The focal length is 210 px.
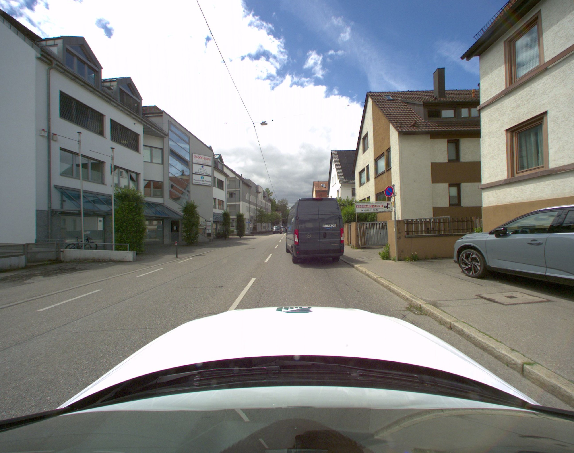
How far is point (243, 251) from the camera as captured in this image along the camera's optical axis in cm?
1416

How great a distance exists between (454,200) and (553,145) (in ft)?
33.4

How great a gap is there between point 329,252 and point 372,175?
40.1ft

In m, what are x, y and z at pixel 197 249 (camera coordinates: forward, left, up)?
(15.79, 6.87, -1.76)

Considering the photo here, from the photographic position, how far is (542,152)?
6083 mm

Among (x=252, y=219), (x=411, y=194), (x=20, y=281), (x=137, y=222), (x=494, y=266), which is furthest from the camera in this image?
(x=252, y=219)

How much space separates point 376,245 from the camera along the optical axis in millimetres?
13868

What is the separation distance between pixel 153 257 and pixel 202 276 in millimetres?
6571

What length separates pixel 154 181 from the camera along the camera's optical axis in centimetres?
2046

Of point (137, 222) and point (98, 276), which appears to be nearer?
point (98, 276)

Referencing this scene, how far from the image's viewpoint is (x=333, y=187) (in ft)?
115

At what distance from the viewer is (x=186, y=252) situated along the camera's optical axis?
46.1 ft

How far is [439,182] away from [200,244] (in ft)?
65.2

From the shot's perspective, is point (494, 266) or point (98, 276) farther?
point (98, 276)

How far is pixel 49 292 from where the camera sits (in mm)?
5578

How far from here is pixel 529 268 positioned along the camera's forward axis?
13.2ft

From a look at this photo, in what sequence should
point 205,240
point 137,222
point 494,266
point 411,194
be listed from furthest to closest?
point 205,240
point 411,194
point 137,222
point 494,266

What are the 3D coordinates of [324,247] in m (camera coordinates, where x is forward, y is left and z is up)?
(8.32, -1.28, -0.85)

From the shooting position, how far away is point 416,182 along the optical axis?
13.7m

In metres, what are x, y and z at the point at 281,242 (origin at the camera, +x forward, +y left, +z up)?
(21.55, 0.94, -1.67)

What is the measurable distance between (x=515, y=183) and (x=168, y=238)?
23.5 metres

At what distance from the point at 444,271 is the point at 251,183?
164 feet

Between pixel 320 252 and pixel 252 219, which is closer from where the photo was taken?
pixel 320 252
